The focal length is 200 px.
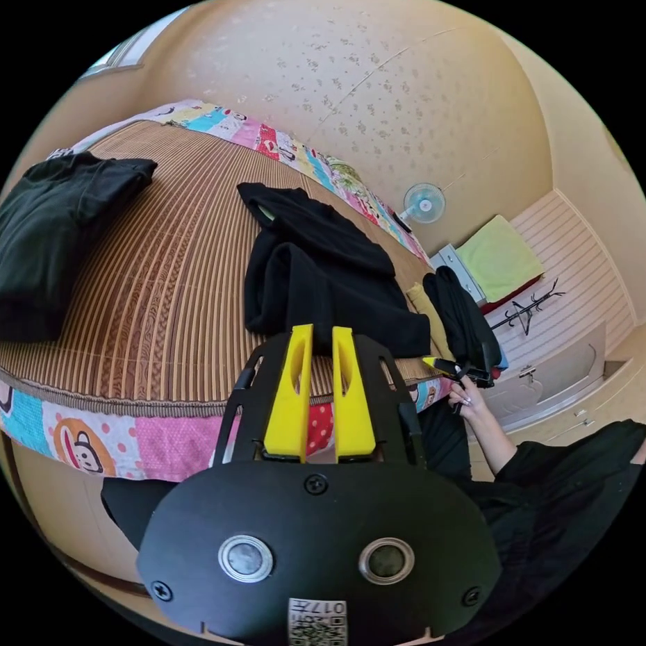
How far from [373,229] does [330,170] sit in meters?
0.75

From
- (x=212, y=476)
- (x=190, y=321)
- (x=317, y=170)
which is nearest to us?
(x=212, y=476)

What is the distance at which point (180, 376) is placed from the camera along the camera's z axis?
193 mm

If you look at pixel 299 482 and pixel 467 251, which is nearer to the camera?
pixel 299 482

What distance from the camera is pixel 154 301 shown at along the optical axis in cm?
20.9

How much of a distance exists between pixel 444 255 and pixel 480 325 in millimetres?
2376

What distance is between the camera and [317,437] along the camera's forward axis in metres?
0.26

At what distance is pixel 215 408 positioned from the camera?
20.2 cm

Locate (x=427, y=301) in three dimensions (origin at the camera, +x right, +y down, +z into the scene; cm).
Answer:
(44.3, -9.7, 76.4)

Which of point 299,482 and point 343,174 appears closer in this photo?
point 299,482

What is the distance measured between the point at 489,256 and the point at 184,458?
3377mm

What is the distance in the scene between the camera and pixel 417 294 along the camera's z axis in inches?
30.32

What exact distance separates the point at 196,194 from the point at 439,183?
244.5cm

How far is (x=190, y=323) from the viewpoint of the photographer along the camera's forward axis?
23.2cm

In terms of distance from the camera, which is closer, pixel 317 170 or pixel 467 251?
pixel 317 170

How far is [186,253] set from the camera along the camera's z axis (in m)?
0.27

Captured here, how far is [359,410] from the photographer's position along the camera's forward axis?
0.07m

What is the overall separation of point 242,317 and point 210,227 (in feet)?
0.69

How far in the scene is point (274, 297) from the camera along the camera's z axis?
0.856ft

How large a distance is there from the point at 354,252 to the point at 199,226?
42.2 centimetres

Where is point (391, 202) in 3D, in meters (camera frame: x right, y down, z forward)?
(0.760, -1.361, 1.903)

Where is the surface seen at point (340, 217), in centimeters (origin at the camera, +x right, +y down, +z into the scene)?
(6.7, -40.7, 69.9)

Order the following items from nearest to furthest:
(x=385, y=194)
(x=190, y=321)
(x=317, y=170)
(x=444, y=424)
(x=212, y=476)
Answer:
(x=212, y=476) < (x=190, y=321) < (x=444, y=424) < (x=317, y=170) < (x=385, y=194)
